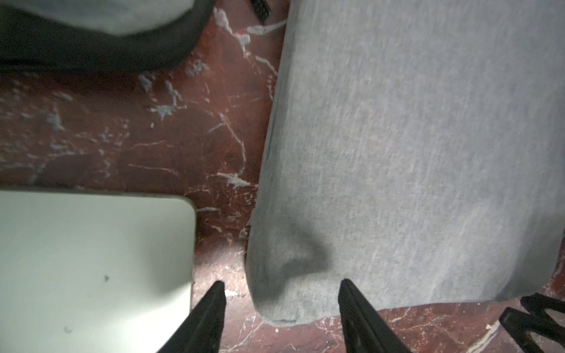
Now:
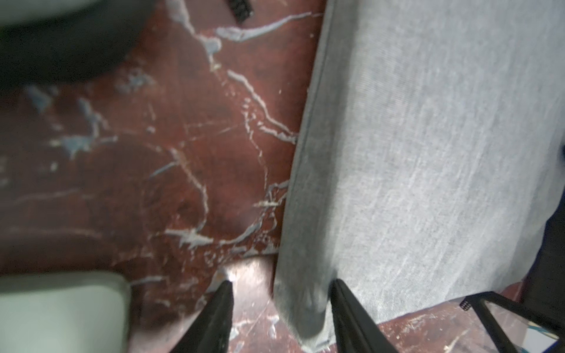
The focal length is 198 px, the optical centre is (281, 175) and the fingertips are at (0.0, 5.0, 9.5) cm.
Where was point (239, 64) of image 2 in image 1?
[262, 51]
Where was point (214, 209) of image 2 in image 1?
[250, 159]
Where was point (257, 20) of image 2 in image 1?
[274, 18]
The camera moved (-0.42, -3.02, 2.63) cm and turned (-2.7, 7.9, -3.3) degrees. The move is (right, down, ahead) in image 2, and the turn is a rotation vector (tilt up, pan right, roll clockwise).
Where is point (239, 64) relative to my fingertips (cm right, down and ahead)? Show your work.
Same point in image 1: (262, 51)
Lens distortion: small, but non-square pixels can throw off triangulation
Depth by eye ≈ 8.3 cm
Right of the camera ≈ -1.8 cm
Down from the camera ≈ -4.4 cm
From the fingertips = (right, down, depth) − fingertips = (-1.8, -4.4, 8.3) − (0.0, 5.0, 9.5) = (-1.8, -9.4, -1.2) cm
Between the fingers? no
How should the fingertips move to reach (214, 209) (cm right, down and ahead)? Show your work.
Same point in image 1: (250, 159)
Lens distortion: small
Without the rotation = (250, 159) rotated by (2.7, -7.9, 3.3) degrees = (222, 146)
Parallax in y = 146 − 209 = -63 px
Pixels from centre = 146 − 175 = -29 px
Depth = (focal length × move down − pixels from centre × move ahead) ÷ parallax = (198 × (-3.02) − (-29) × 2.63) ÷ (-63) = (-597.96 − (-76.27)) ÷ (-63) = -521.69 ÷ (-63) = 8.3 cm
Right of the camera = (x − centre x) × depth ÷ focal length = (214 − 281) × 8.3 ÷ 198 = -2.8 cm
Down from the camera = (y − centre y) × depth ÷ focal length = (209 − 175) × 8.3 ÷ 198 = 1.4 cm
From the fingertips = (right, down, depth) − fingertips = (-2.8, 1.4, 8.3) − (0.0, 5.0, 9.5) = (-2.8, -3.6, -1.2) cm
Between the fingers? no
